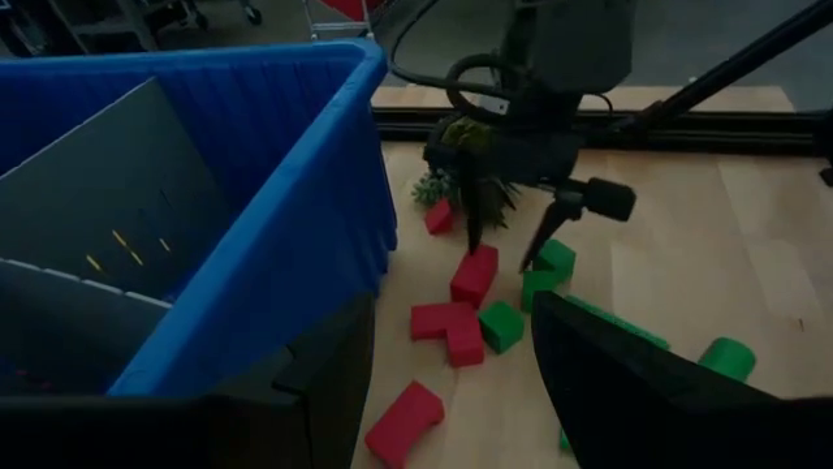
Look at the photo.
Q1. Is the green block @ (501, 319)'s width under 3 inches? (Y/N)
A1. Y

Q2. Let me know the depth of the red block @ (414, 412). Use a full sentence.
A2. The red block @ (414, 412) lies at roughly 13 inches from the camera.

